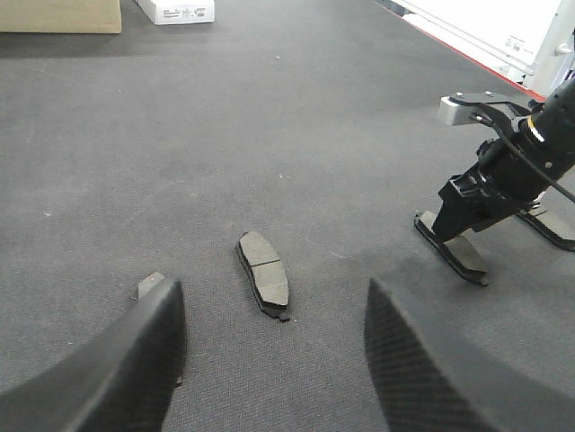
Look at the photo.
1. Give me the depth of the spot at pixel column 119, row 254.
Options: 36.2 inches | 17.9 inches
17.9 inches
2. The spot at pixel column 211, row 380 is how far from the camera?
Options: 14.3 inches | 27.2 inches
14.3 inches
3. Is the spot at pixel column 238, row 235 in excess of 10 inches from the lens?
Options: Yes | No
Yes
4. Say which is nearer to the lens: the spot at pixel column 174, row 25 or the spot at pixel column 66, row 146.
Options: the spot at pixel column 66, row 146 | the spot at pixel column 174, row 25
the spot at pixel column 66, row 146
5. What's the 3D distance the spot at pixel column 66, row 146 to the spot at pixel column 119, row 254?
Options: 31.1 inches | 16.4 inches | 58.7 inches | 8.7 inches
8.7 inches
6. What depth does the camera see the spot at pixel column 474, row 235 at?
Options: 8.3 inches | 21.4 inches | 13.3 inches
21.4 inches
